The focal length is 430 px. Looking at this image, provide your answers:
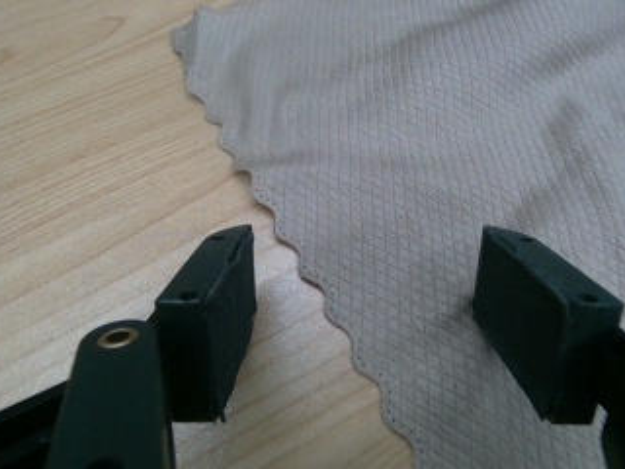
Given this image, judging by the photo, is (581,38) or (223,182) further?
(581,38)

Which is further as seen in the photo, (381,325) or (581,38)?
(581,38)

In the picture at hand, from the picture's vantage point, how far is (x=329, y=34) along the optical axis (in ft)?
0.541

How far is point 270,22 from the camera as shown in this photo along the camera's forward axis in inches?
6.68

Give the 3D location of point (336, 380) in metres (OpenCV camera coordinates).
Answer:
(0.006, 0.034, 0.099)

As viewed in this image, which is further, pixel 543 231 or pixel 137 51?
pixel 137 51

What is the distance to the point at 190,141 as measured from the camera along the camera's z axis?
0.452ft

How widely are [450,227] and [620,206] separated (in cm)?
4.9

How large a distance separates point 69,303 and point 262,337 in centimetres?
5.1

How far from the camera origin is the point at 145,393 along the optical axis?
55 millimetres

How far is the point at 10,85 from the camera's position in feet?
0.504

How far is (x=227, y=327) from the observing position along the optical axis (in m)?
0.076

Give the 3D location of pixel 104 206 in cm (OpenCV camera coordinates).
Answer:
(-6.1, -0.8, 12.6)

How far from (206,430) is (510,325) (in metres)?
0.068

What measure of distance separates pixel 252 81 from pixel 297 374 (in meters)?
0.103

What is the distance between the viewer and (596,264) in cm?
10.9

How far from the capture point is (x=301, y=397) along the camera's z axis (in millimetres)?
97
